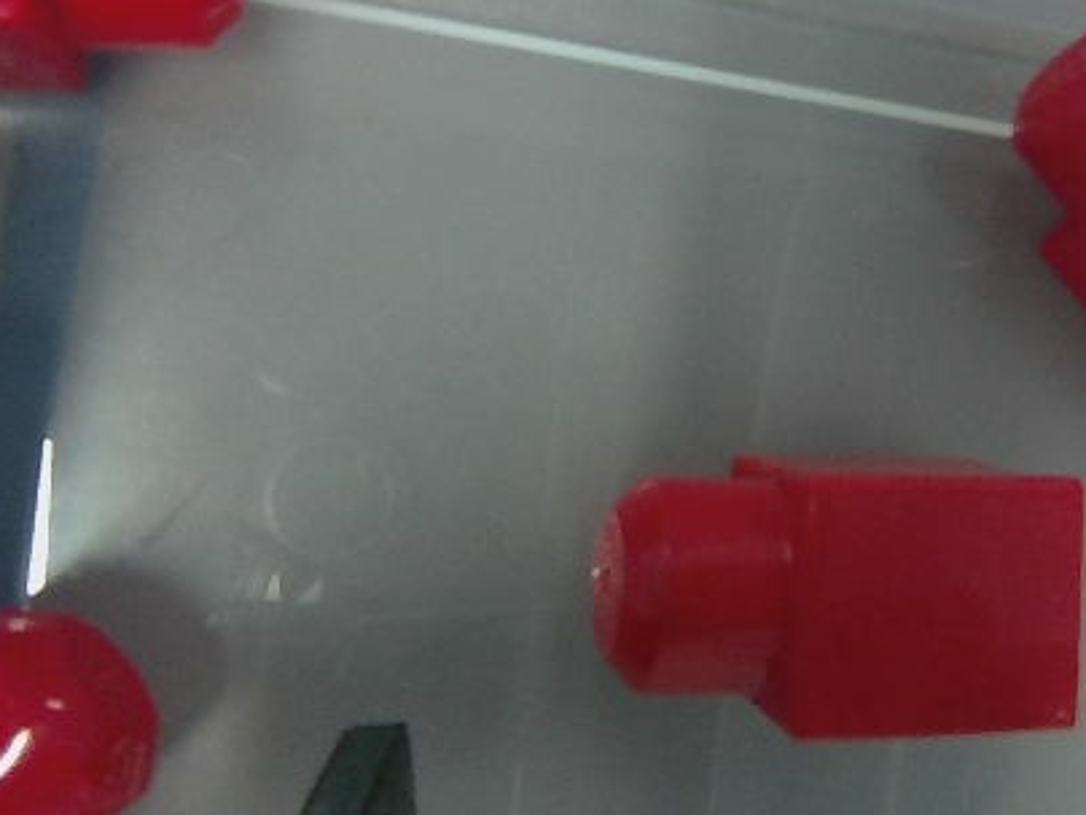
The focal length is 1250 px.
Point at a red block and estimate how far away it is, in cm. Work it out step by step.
Pixel: (856, 595)
Opposite edges: (594, 590), (1083, 615)
Span in pixels = √((1083 − 594)² + (615 − 590)²) = 490 px
Actual span ≈ 6.0 cm
Depth = focal length × actual span / span in pixels = 1250 × 6.0 / 490 = 15.3 cm
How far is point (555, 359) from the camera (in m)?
0.174
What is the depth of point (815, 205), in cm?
18.5
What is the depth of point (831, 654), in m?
0.145
